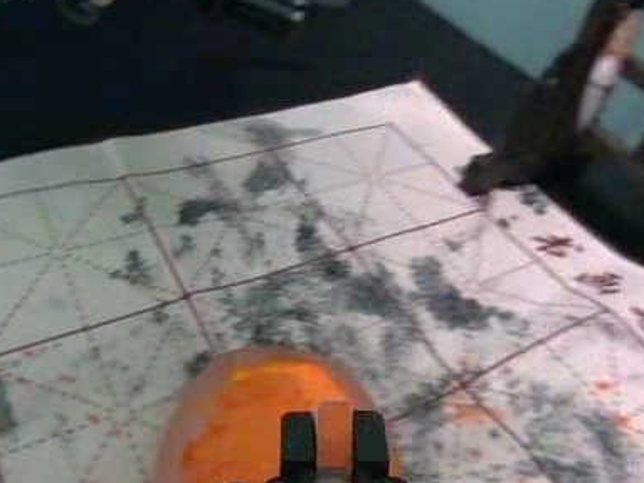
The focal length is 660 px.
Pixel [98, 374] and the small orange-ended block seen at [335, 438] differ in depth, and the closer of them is the small orange-ended block seen at [335, 438].
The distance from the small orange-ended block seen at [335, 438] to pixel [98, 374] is 170 millimeters.
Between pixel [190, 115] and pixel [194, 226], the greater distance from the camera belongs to pixel [190, 115].
